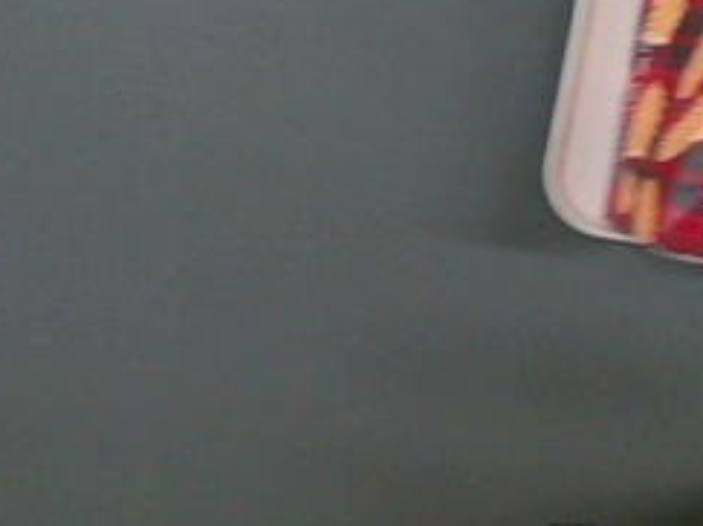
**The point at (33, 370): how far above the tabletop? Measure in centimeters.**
0.0

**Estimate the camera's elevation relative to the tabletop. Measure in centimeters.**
59.2

